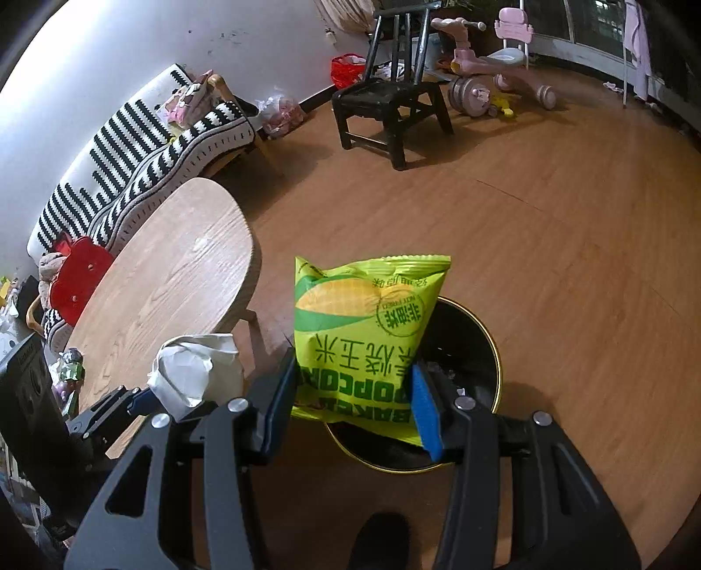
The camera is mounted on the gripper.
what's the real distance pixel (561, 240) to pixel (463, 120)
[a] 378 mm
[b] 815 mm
[b]
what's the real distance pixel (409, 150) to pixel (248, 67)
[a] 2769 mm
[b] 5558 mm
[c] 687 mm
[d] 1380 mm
[d]
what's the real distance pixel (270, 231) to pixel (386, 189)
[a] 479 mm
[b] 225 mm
[a]
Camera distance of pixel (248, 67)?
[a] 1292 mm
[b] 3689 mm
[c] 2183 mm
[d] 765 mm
[a]
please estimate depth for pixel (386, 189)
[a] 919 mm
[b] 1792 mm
[a]
